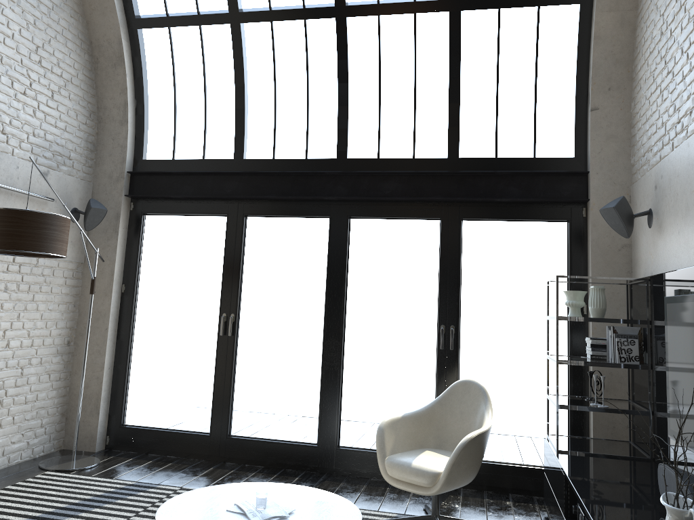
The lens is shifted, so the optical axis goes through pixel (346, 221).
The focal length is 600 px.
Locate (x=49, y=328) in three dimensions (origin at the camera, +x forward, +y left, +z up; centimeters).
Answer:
(535, 265, -95)

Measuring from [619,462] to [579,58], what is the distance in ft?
10.5

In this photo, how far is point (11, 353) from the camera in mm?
4914

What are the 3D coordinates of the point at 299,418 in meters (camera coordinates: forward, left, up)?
(7.70, 0.60, -2.53)

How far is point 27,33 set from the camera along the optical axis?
502 cm

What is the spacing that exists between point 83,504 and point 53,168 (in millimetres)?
2846

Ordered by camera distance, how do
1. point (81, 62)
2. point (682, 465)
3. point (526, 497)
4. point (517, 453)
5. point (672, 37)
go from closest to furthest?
point (682, 465)
point (672, 37)
point (526, 497)
point (81, 62)
point (517, 453)

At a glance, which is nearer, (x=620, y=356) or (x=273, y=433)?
(x=620, y=356)

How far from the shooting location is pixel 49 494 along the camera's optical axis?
423cm

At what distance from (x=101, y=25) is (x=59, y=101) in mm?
905

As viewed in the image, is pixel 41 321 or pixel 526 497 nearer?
pixel 526 497

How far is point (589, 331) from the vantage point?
15.9 ft

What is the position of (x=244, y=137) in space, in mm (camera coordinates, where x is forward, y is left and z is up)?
(5760, 986, 800)

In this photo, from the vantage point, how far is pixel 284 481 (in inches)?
192

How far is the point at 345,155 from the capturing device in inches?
218

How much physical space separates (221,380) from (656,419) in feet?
11.6

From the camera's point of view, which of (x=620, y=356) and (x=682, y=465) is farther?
(x=620, y=356)

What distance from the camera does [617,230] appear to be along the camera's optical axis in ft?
14.2

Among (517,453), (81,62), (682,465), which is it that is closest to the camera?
(682,465)

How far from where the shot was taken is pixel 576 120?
512 centimetres

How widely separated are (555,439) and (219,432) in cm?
288

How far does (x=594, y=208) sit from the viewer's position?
16.1ft

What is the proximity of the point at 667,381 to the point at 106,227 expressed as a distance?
4.87m
